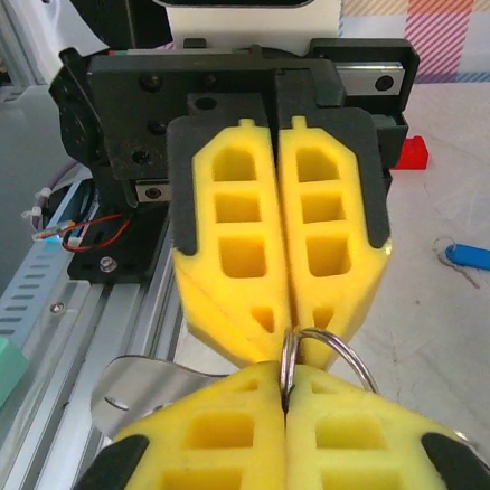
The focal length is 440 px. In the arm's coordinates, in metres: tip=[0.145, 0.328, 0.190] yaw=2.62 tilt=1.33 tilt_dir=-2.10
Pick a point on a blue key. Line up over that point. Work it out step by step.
Blue key: pixel (476, 257)
Spot straight below the gripper: (284, 388)
Offset right in the image ≈ 0.155 m
Offset up in the image ≈ 0.202 m
Image right, in the arm's axes = (cos(yaw), sin(yaw)) = (cos(2.62), sin(2.62)) = (-0.867, 0.498)
Image up, in the arm's axes = (-sin(yaw), cos(yaw)) = (-0.498, -0.867)
Move = offset right × image right + offset up × image up = 0.155 × (-0.867, 0.498) + 0.202 × (-0.498, -0.867) = (-0.235, -0.098) m
Target = tip + move = (0.145, 0.328) + (-0.235, -0.098) = (-0.090, 0.230) m
Distance to move = √((-0.235)² + (-0.098)²) = 0.255 m
Lined up before the move (within 0.02 m)? 0.255 ≥ 0.02, so no
